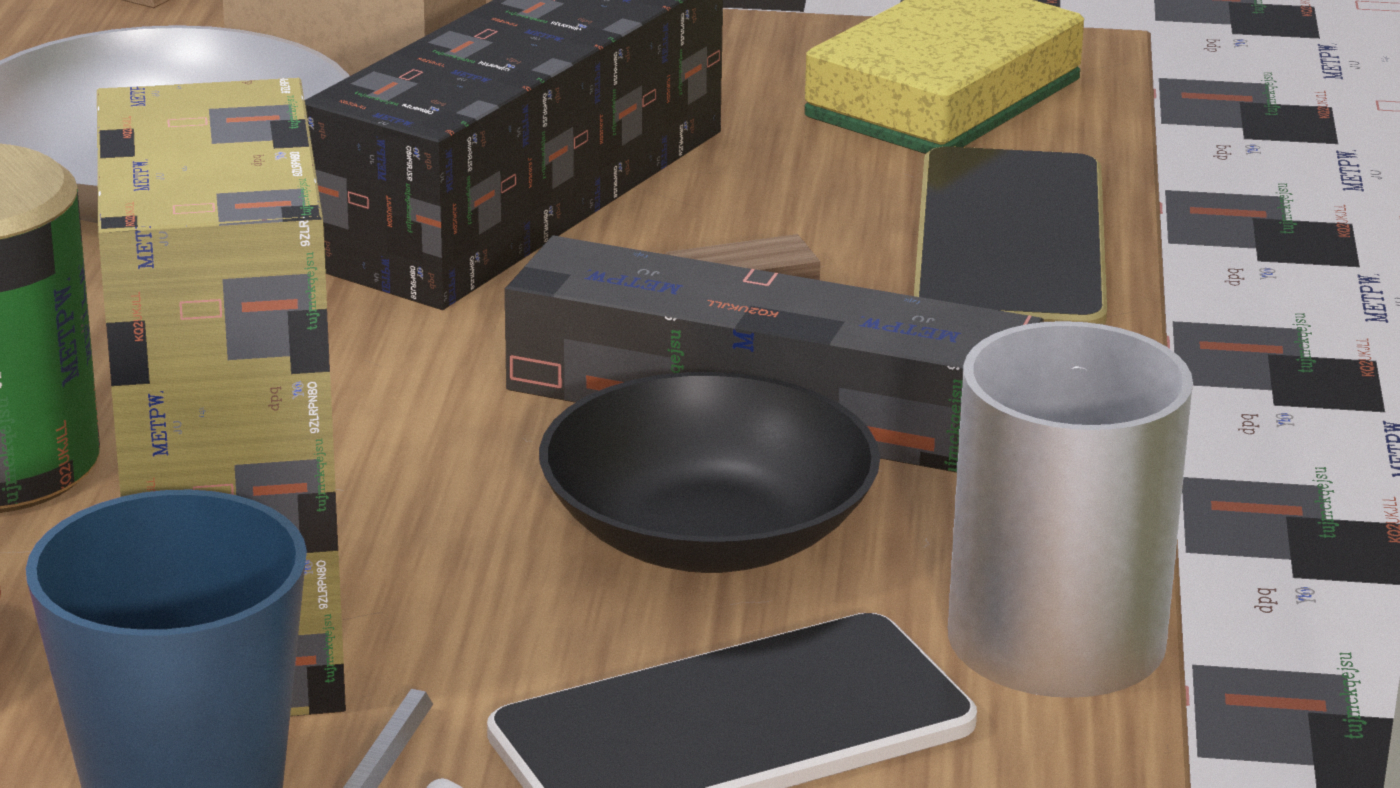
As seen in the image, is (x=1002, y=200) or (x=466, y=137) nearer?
(x=466, y=137)

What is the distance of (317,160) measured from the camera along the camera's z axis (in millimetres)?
1240

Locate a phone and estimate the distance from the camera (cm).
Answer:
(741, 714), 98.5 cm

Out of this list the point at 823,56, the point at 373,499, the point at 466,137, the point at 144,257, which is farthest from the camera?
the point at 823,56

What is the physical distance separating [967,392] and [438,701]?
192 mm

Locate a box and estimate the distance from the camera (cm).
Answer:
[748, 328], 113.5 cm

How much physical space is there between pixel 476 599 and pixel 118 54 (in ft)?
1.402

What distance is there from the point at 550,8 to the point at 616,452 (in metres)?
0.274

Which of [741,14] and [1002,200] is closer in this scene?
[1002,200]

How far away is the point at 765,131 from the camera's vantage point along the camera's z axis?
139.1 cm

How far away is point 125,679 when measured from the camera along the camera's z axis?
87.9cm

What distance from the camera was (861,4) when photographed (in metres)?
3.234

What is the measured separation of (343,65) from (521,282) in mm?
279

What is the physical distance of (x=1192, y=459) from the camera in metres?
2.430

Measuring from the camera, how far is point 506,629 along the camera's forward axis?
1.040 meters

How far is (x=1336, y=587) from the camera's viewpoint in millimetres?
2272

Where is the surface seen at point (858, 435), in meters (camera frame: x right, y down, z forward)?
(0.054, 0.014, 1.098)

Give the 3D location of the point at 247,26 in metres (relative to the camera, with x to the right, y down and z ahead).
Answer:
(-0.201, -0.164, 1.423)

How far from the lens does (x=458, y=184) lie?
1.222 metres
